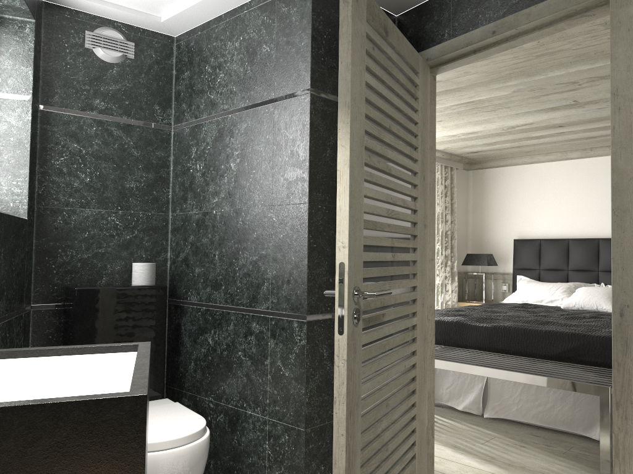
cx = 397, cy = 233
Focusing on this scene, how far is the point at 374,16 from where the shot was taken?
225 centimetres

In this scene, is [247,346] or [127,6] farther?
[127,6]

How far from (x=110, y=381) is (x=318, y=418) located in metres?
1.09

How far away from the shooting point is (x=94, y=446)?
118cm

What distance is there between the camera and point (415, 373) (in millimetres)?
2757

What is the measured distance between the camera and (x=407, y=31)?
3.13 metres

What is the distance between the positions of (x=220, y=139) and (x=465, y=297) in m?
5.63

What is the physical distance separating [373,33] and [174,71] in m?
1.90

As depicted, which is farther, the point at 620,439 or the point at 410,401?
the point at 410,401

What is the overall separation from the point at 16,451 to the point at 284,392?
1646mm

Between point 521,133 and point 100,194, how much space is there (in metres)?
4.42

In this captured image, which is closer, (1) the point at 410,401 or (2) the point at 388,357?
(2) the point at 388,357

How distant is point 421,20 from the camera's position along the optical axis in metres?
3.05

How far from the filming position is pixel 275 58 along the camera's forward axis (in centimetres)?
287

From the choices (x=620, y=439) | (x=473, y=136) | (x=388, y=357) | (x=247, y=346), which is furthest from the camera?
(x=473, y=136)

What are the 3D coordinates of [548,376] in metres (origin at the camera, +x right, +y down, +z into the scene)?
(1.04, 0.99, 3.74)

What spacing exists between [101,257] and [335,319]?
1.98 metres

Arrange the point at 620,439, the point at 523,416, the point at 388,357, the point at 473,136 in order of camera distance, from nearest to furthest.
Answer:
the point at 620,439, the point at 388,357, the point at 523,416, the point at 473,136

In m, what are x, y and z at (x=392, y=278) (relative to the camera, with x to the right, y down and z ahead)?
(-0.02, 0.21, 2.50)

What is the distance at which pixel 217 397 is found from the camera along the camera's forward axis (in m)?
3.08

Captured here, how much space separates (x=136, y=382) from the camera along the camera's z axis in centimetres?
133

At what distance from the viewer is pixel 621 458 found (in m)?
2.06

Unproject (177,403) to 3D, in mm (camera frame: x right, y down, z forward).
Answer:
(-1218, 948, 2990)
